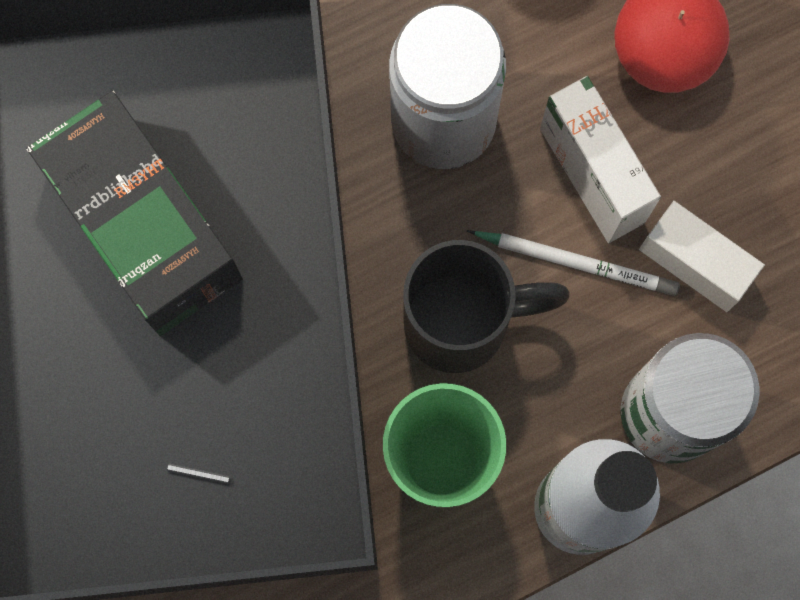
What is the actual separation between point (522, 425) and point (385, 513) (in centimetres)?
10.5

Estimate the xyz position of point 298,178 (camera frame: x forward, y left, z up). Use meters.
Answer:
(1.121, 0.067, 0.080)

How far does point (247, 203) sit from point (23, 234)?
14.8 centimetres

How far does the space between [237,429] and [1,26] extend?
1.007 feet

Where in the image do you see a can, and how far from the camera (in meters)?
(690,398), 0.974 meters

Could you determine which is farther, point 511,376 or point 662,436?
point 511,376

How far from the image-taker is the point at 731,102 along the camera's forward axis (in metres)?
1.132

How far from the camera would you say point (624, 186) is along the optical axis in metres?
1.045

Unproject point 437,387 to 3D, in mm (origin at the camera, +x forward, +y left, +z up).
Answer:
(993, -22, -51)

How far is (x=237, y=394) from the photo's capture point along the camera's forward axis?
3.593 ft

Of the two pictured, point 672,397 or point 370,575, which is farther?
point 370,575

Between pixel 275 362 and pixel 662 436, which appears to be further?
pixel 275 362

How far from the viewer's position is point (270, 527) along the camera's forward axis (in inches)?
42.51

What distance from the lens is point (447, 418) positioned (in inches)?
42.09

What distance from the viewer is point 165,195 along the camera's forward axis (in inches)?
41.39

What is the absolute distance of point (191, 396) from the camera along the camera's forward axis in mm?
1095

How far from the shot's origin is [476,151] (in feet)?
3.610

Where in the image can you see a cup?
(444, 445)

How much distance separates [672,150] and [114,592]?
46.4 cm
